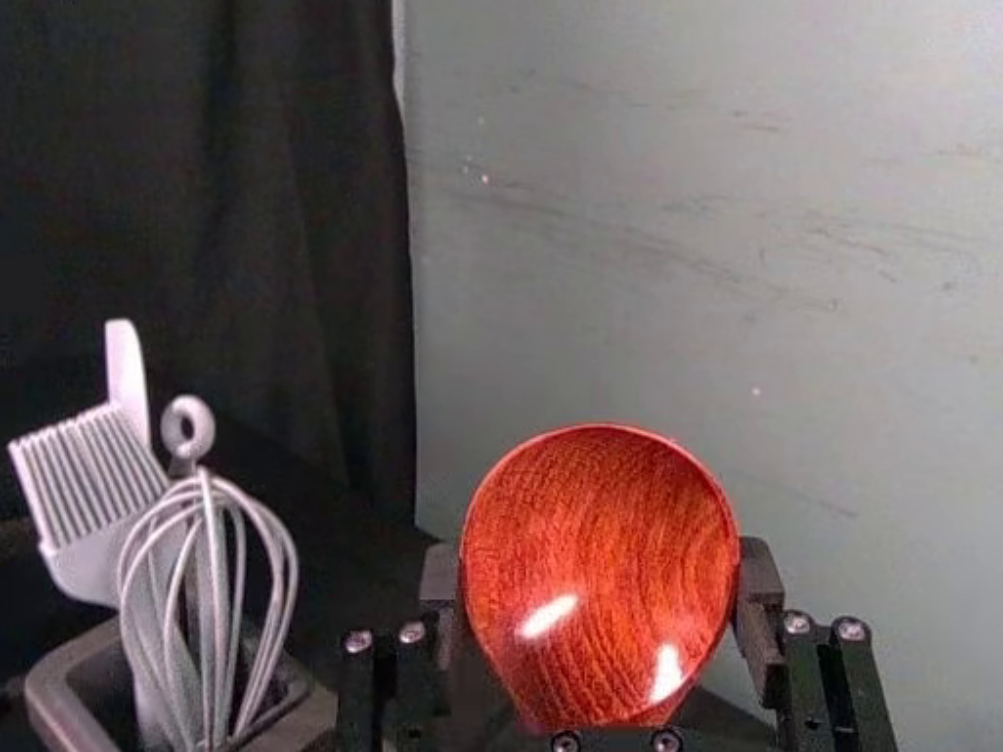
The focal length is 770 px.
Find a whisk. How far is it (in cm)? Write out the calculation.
Location: (190, 520)
Endpoints: (122, 610), (292, 610)
Span in the image = 292 − 122 = 170 px
Real span ≈ 4.5 cm
Depth = focal length × real span ÷ span in the image = 770 × 4.5 ÷ 170 = 20.4 cm
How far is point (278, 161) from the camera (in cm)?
80.1
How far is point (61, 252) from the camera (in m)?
0.709
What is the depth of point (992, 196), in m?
0.546
